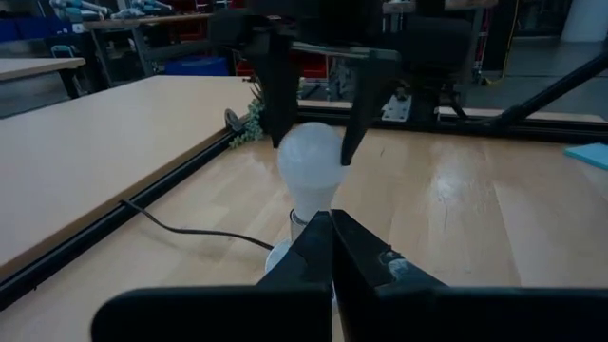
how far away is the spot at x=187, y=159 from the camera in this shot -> 57.9 centimetres.
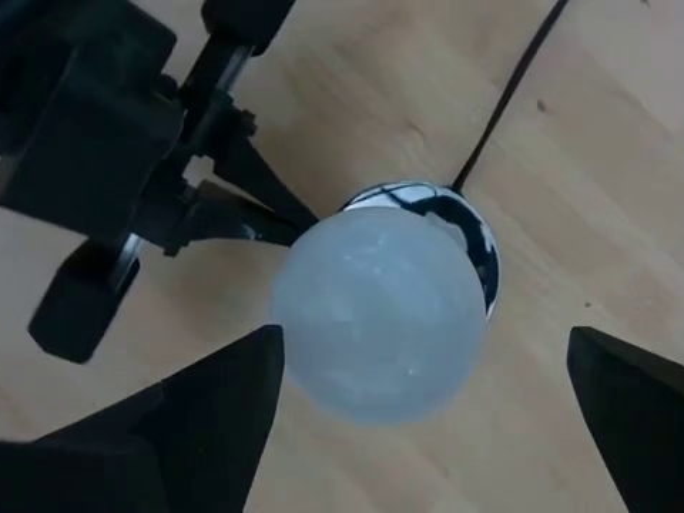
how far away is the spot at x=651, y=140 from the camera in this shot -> 23.2 centimetres.
